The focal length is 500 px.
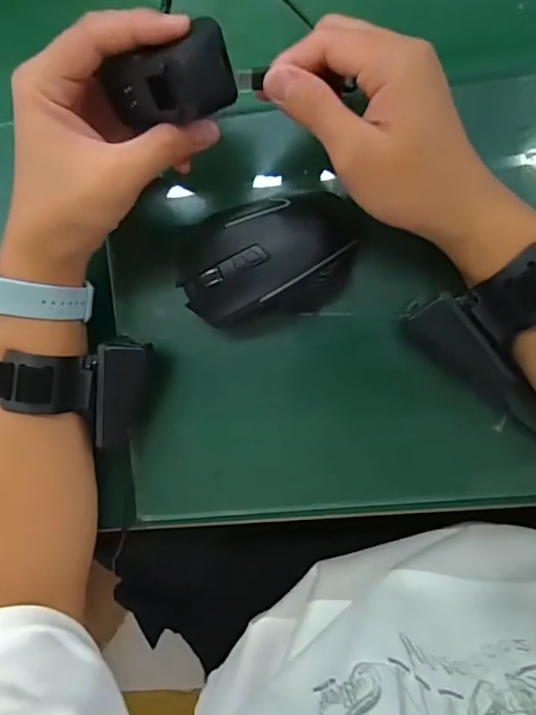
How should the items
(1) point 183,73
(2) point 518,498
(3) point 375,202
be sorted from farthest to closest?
(2) point 518,498 > (3) point 375,202 > (1) point 183,73

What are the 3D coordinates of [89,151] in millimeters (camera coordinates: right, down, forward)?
(-90, -104, 254)

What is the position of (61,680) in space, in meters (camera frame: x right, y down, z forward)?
(-0.109, 0.171, 0.265)

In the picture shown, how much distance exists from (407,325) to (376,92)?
0.136m

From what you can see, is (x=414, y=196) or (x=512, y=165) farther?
(x=512, y=165)

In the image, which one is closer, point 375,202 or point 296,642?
point 375,202

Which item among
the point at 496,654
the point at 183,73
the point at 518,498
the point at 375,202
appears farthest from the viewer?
the point at 518,498

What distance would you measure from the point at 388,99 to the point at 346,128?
0.023m

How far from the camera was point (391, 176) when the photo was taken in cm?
25.5

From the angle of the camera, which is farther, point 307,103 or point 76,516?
point 76,516

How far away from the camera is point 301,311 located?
1.162 feet

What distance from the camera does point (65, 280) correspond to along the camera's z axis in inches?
11.85

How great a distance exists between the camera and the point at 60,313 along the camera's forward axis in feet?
1.000

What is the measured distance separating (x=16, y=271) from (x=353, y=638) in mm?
311

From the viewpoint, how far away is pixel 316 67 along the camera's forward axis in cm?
25.5

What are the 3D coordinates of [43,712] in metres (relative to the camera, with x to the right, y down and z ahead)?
(-0.111, 0.175, 0.247)

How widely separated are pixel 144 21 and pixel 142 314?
18.6 centimetres

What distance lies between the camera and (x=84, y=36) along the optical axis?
23.3 cm

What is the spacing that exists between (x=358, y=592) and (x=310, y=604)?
5.0 centimetres

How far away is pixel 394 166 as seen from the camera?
252mm

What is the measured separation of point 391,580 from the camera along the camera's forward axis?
0.375 m

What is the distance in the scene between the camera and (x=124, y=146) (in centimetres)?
25.7

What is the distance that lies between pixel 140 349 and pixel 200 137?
0.417 ft
